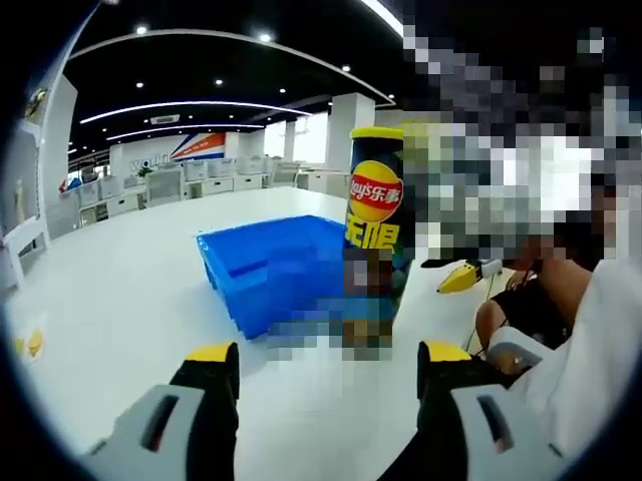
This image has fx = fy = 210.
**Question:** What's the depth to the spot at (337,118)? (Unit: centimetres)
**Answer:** I'd say 393.5 cm.

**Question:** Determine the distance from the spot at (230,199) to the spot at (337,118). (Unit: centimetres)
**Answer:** It comes to 394.9 cm.

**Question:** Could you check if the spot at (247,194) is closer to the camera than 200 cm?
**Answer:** yes

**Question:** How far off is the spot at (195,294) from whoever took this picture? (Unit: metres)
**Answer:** 0.264 m or so.

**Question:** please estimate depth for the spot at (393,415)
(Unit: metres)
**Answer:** Somewhere near 0.130 m.

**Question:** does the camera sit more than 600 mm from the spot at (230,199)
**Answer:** yes

